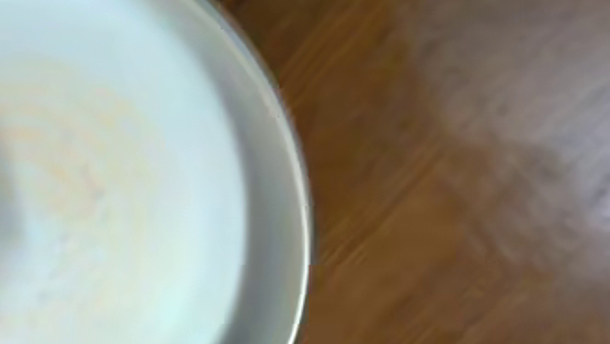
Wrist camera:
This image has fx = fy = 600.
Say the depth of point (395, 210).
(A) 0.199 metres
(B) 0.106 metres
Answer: (A)
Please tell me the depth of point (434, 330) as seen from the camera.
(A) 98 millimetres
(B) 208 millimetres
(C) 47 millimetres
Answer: (B)
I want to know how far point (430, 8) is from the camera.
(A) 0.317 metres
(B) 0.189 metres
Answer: (B)
